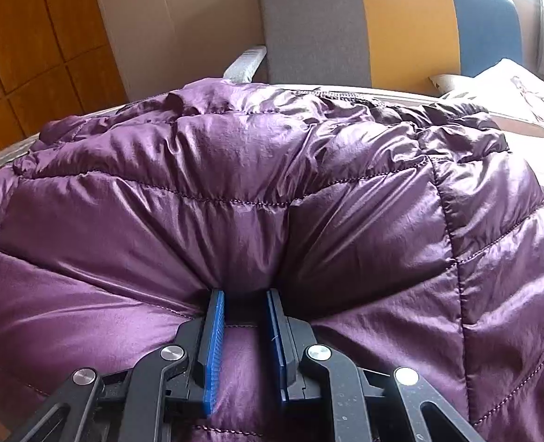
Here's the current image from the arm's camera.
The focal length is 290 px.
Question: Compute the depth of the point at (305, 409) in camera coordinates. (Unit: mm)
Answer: 69 millimeters

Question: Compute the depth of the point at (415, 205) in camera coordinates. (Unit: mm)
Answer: 117 millimeters

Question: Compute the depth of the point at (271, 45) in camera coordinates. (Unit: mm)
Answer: 917 millimeters

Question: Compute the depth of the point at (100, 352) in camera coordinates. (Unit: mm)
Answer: 91 millimeters

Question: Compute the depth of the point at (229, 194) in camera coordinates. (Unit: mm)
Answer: 125 millimeters

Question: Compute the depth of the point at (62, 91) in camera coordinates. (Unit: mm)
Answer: 1001 millimeters

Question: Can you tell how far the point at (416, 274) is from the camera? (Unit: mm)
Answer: 106 millimeters

